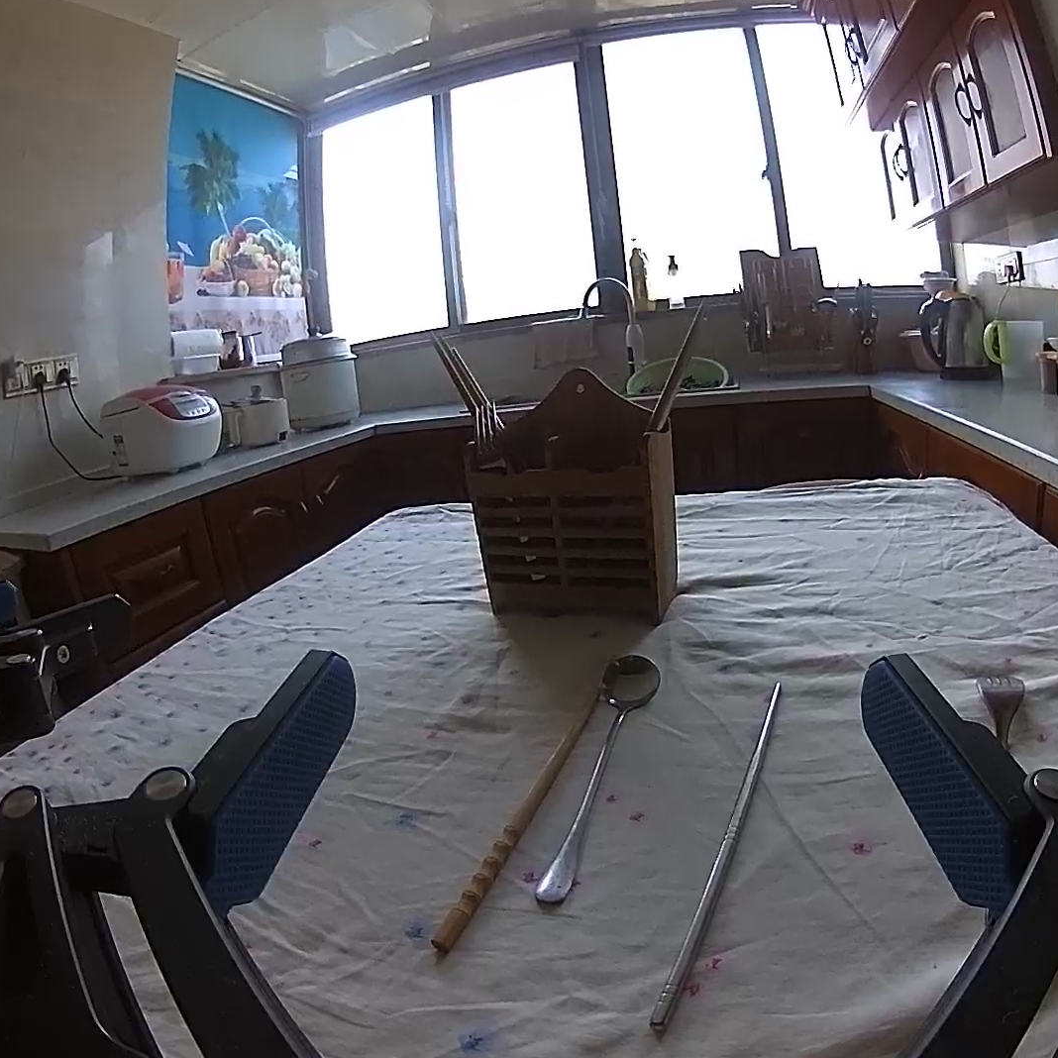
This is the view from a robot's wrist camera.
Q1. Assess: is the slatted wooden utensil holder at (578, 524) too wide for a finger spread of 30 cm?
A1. Nope

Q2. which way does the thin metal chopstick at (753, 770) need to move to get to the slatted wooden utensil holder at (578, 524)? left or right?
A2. left

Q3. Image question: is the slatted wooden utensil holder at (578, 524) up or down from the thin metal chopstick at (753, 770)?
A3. up

